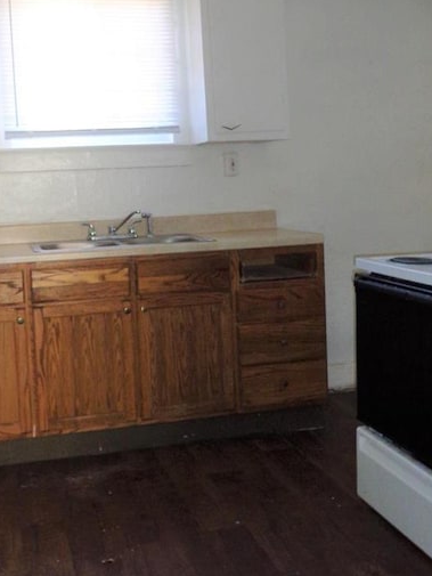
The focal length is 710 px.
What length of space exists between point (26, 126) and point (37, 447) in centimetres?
150

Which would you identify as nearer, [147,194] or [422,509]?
[422,509]

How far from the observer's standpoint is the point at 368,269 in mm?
2445

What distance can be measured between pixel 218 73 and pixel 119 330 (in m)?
1.29

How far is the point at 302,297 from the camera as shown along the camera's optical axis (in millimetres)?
3272

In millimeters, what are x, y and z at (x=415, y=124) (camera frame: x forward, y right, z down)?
(3995, 1106, -909)

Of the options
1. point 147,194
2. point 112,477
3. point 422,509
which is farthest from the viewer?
point 147,194

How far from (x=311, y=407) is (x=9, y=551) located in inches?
63.1

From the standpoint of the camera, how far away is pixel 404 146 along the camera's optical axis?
3988mm

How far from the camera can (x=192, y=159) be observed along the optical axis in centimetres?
359

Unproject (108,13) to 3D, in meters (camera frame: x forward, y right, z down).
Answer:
(3.39, -0.53, -1.36)

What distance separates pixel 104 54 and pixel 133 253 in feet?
3.61

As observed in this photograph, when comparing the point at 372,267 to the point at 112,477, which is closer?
the point at 372,267

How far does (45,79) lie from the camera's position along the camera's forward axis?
10.9 feet

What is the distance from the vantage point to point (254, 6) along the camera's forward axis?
3311 mm

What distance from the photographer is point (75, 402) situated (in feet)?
9.83

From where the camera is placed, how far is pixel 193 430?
10.7 feet

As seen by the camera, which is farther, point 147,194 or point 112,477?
point 147,194

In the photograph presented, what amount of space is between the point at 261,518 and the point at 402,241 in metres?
2.04

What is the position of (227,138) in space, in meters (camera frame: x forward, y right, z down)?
(3.35, 0.05, -0.71)

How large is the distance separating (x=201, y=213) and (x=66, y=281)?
0.97 m

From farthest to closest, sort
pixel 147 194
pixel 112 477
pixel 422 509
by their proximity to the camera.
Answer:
1. pixel 147 194
2. pixel 112 477
3. pixel 422 509

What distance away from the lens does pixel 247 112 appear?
11.0 feet
